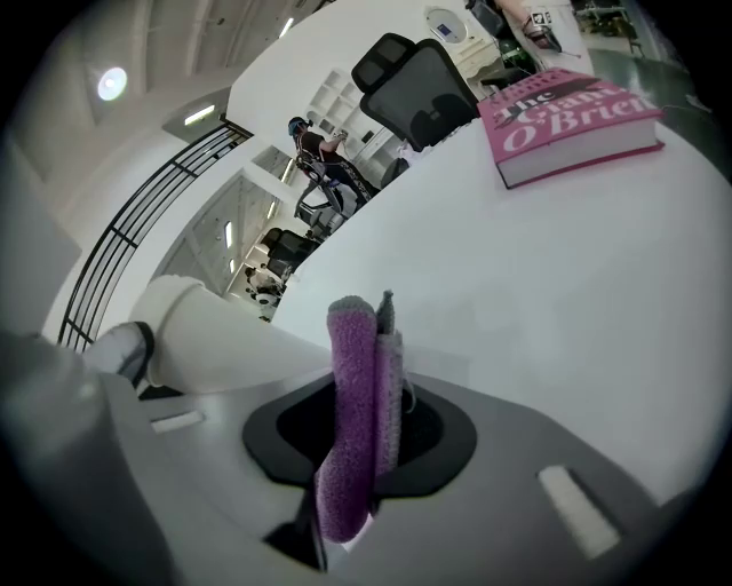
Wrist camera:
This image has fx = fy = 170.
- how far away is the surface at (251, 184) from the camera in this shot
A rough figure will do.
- ~348 cm
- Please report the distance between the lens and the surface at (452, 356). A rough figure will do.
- ~11 cm
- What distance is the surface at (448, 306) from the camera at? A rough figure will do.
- ~13 cm
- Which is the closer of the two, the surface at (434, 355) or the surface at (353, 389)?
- The surface at (353, 389)
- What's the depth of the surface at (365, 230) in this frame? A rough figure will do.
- ~37 cm
